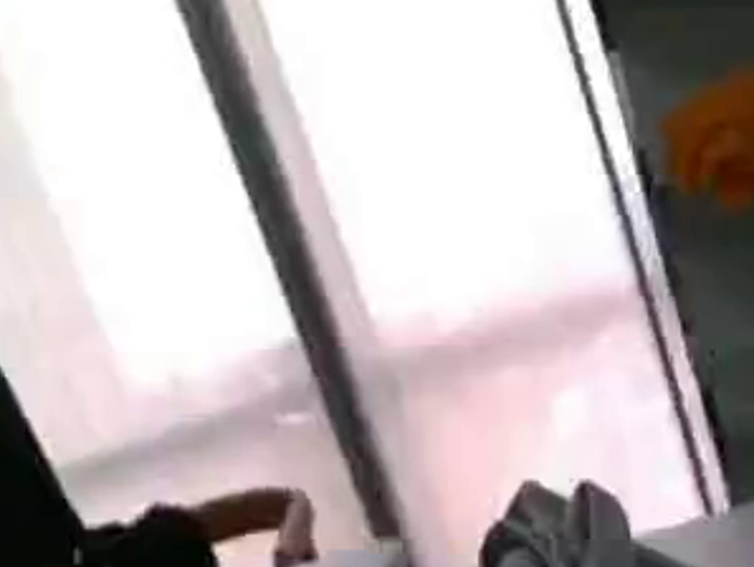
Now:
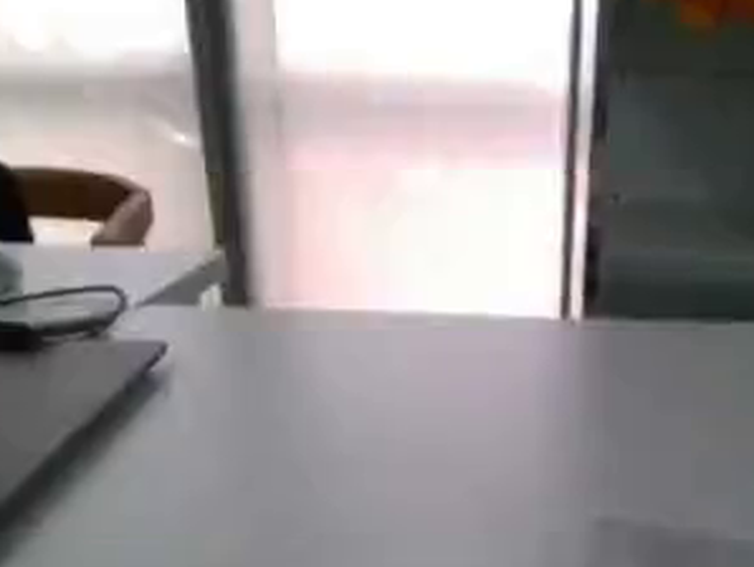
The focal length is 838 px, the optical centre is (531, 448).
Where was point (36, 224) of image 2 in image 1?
[220, 551]
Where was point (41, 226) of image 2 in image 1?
[224, 552]
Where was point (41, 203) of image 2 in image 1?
[219, 529]
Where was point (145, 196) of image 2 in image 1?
[302, 499]
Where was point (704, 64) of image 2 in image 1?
[750, 219]
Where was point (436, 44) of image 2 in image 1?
[508, 284]
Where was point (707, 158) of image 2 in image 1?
out of view
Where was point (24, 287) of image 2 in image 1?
out of view
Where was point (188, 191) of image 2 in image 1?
[333, 476]
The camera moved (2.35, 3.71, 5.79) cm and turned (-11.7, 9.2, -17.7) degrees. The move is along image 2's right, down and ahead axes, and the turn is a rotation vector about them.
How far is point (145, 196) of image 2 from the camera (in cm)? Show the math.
Same point in image 1: (302, 499)
Lens distortion: small
Without the rotation = (302, 499) rotated by (11.7, -9.2, 17.7) degrees = (168, 227)
Disparity in y = 227 - 196 = 31 px
Pixels from centre = 227 - 448 = -221 px
Depth = (focal length * move down - pixels from centre * move ahead) / disparity = (838 * 3.71 - (-221) * 5.79) / 31 = (3108.98 - (-1279.59)) / 31 = 4388.57 / 31 = 141.6 cm
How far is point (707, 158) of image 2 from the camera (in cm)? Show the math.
Same point in image 1: out of view, so can't triangulate
Estimated depth: about 141.3 cm
